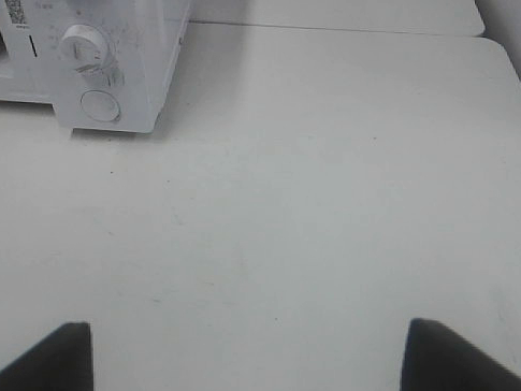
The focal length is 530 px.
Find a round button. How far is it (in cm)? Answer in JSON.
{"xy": [101, 106], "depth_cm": 50.7}
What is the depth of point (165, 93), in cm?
56.7
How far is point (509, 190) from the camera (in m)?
0.509
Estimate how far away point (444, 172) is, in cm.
52.3
